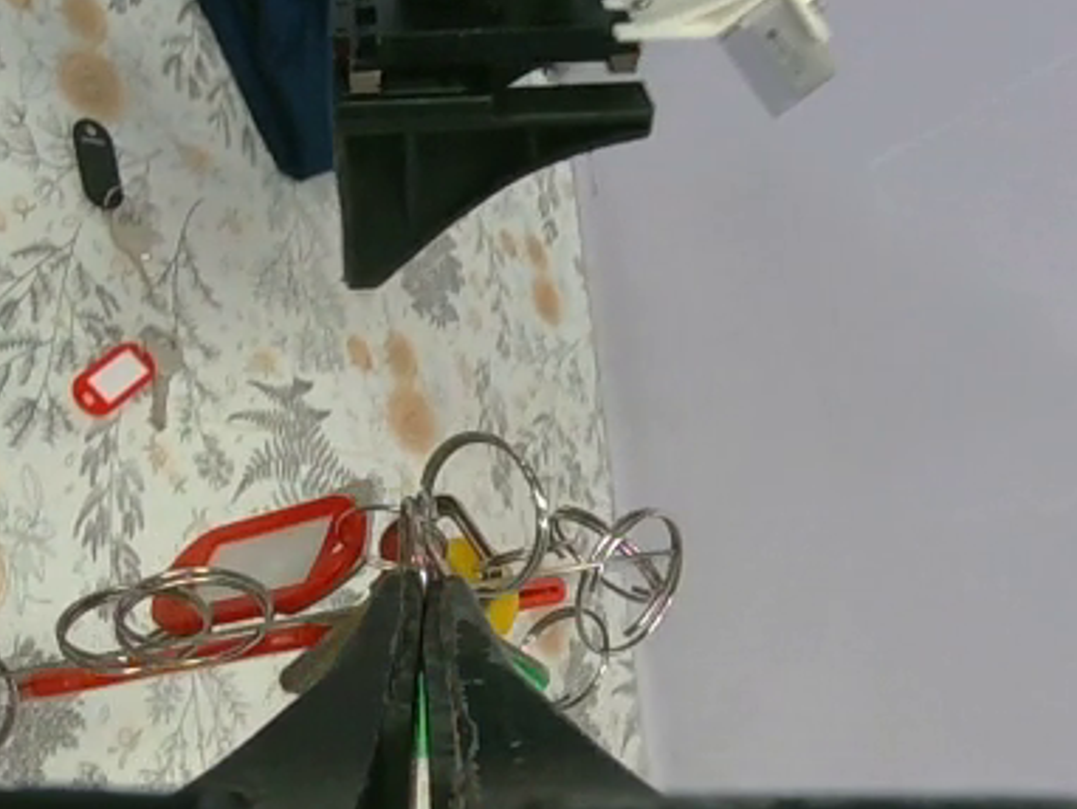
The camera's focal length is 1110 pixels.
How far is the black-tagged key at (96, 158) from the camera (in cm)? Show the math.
Real size ≈ 4.6 cm
Edge pixels: (89, 120), (106, 209)
Size in the image = √((106 − 89)² + (209 − 120)²) = 91 px
Distance = focal length × real size / size in the image = 1110 × 4.6 / 91 = 56.1 cm
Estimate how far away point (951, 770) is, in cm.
68.5
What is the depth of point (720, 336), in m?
0.850
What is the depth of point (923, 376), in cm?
74.4
